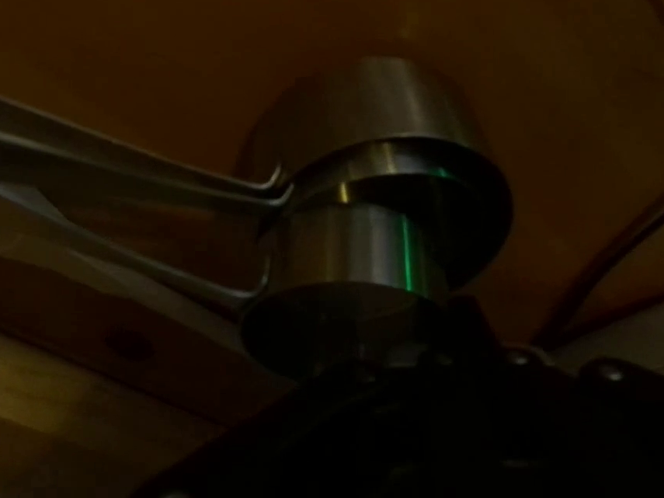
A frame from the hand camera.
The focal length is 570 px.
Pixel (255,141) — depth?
7.8 inches
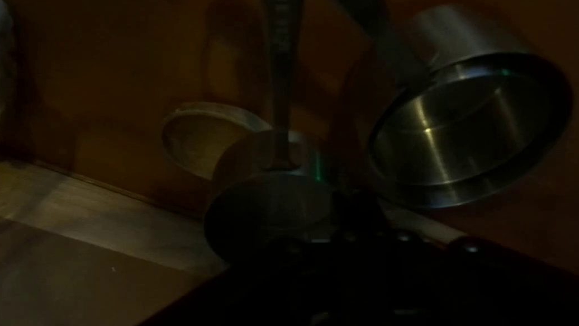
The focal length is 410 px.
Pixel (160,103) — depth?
8.9 inches
